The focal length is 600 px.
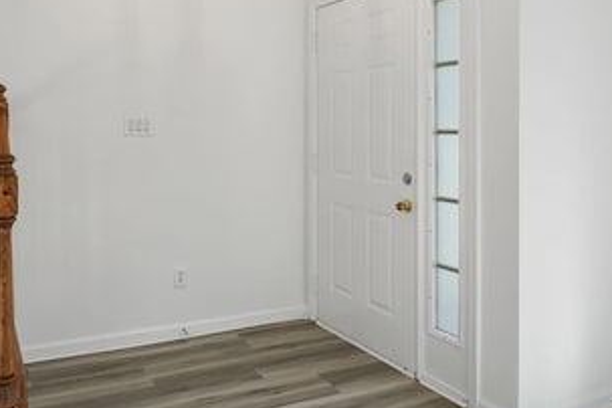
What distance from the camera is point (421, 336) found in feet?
10.7

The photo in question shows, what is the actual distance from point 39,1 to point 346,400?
2.56 metres

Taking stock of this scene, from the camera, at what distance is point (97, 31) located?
317cm

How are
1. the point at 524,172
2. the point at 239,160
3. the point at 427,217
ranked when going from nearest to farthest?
the point at 524,172
the point at 427,217
the point at 239,160

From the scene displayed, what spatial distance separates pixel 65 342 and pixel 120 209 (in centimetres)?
78

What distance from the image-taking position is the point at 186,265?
3638 millimetres

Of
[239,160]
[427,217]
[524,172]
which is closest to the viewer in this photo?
[524,172]

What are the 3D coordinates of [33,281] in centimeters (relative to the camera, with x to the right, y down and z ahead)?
(-147, 42, 317)

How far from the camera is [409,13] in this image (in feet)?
10.1

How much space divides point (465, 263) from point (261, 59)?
1.74 meters

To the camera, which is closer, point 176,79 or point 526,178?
point 526,178

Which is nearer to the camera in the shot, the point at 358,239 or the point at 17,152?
the point at 17,152

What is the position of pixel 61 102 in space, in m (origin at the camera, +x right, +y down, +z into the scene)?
(-1.34, -0.55, 3.12)

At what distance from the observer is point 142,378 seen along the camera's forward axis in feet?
10.3

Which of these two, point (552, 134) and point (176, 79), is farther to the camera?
point (176, 79)

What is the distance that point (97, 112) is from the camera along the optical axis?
323 centimetres

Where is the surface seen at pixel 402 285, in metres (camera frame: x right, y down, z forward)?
(0.48, 0.41, 3.34)

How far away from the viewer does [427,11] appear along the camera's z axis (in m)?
3.00

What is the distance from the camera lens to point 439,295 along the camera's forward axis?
3.19 meters

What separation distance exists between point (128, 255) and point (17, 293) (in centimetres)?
62

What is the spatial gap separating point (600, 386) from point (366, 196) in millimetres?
1365

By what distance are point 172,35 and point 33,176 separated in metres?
1.14

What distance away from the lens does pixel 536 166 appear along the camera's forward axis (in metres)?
2.70
